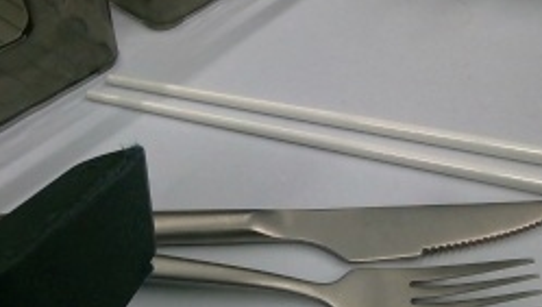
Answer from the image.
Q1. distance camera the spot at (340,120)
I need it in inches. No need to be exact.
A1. The z-distance from the camera to the spot at (340,120) is 8in.

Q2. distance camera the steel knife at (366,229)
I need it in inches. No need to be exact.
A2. The z-distance from the camera to the steel knife at (366,229) is 7in.

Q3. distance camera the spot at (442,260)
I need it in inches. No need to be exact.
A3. The z-distance from the camera to the spot at (442,260) is 6in.

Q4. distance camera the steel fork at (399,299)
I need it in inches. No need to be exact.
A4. The z-distance from the camera to the steel fork at (399,299) is 6in.

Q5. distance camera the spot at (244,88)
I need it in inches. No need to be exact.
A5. The z-distance from the camera to the spot at (244,88) is 9in.

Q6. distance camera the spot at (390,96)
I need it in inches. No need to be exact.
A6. The z-distance from the camera to the spot at (390,96) is 9in.

